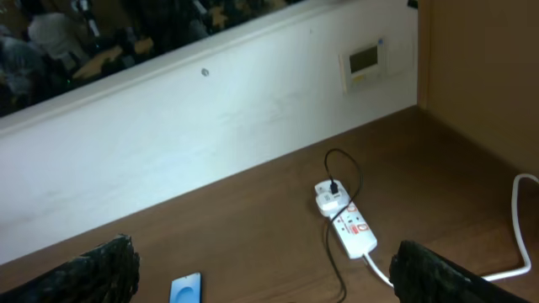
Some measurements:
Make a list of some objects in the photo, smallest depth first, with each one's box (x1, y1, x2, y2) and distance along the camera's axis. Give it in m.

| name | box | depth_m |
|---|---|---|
| white power strip | [315, 180, 377, 259] | 0.555 |
| white wall thermostat | [339, 38, 387, 93] | 0.731 |

